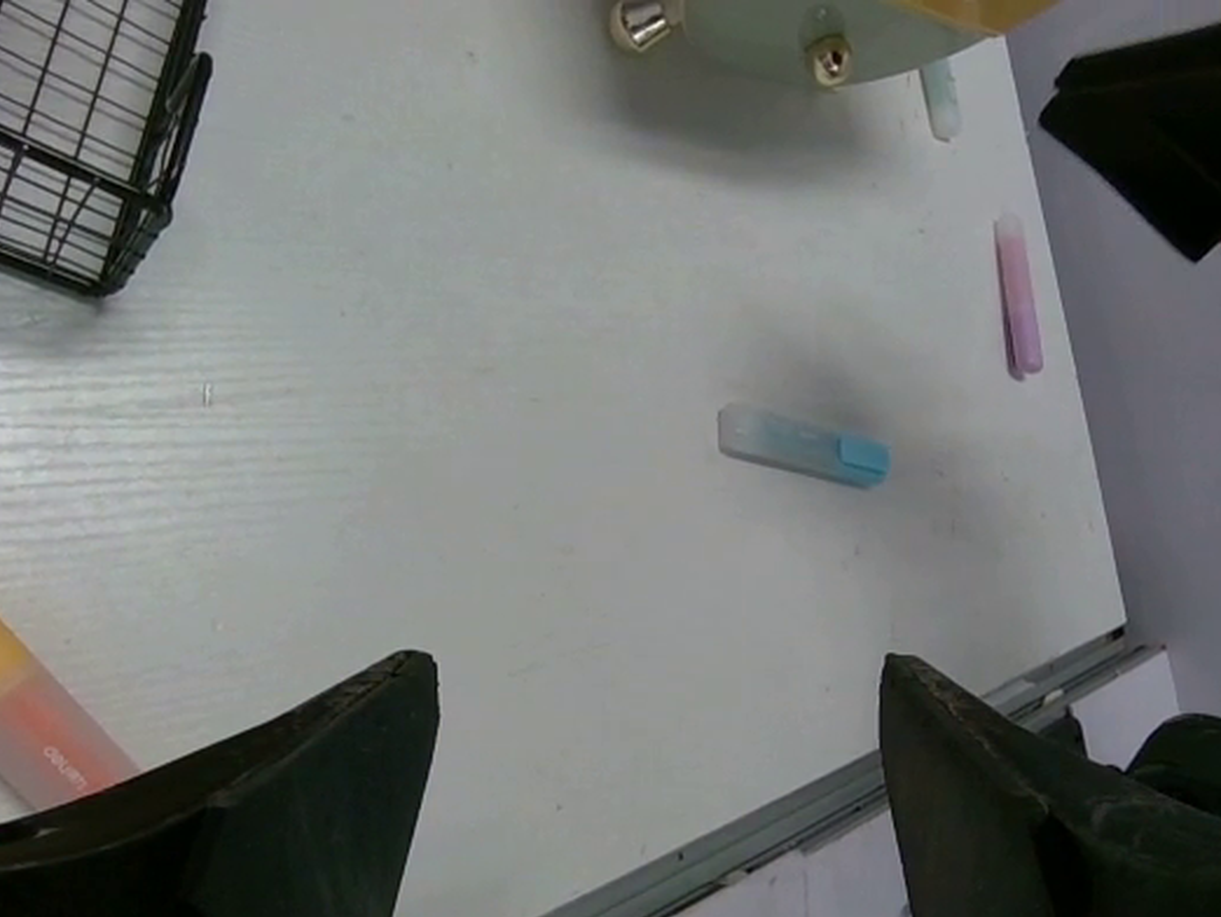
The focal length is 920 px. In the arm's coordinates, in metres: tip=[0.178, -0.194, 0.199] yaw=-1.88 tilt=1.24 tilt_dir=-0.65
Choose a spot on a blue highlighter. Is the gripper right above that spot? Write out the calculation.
Blue highlighter: pixel (754, 433)
Going straight down, the gripper lands at: (244, 716)
Error right in the image ~ 0.217 m
Error up in the image ~ 0.146 m
Image right, in the arm's axes = (cos(yaw), sin(yaw)) = (cos(-1.88), sin(-1.88)) = (-0.304, -0.953)
Image up, in the arm's axes = (-sin(yaw), cos(yaw)) = (0.953, -0.304)
Move = error right * image right + error up * image up = 0.217 * (-0.304, -0.953) + 0.146 * (0.953, -0.304) = (0.073, -0.251) m
Target = tip + move = (0.178, -0.194) + (0.073, -0.251) = (0.251, -0.445) m
Length of the move = sqrt(0.073**2 + (-0.251)**2) = 0.261 m
Lined up (within 0.02 m)? 0.261 >= 0.02, so no
